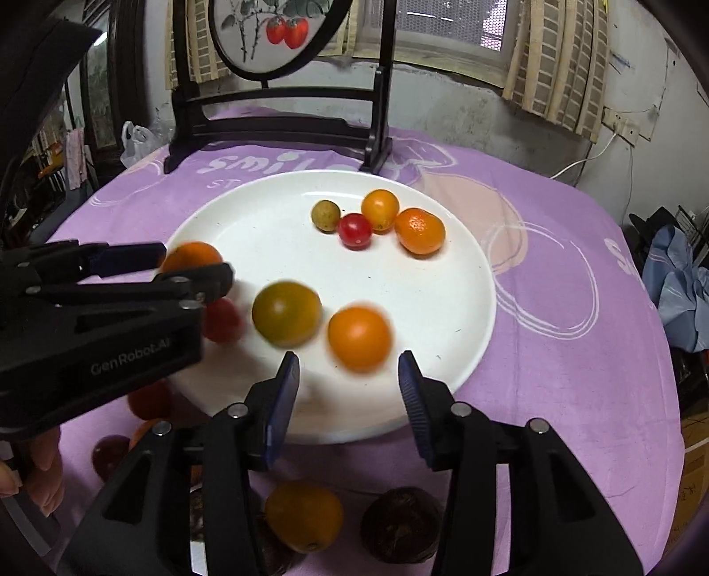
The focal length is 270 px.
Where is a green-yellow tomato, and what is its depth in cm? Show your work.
Location: (287, 313)
Endpoints: (263, 339), (311, 288)
Apparent size = √((311 − 263)² + (339 − 288)²) = 70 px
Actual size ≈ 4.1 cm
Distance = focal length × actual size / apparent size = 270 × 4.1 / 70 = 15.8 cm
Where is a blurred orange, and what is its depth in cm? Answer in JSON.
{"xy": [359, 337], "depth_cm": 14.0}
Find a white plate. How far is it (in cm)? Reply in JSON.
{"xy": [248, 230], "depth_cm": 24.1}
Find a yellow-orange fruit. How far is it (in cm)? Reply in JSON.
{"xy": [304, 517], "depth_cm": 8.5}
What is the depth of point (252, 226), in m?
0.24
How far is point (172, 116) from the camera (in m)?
0.97
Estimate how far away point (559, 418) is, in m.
0.14
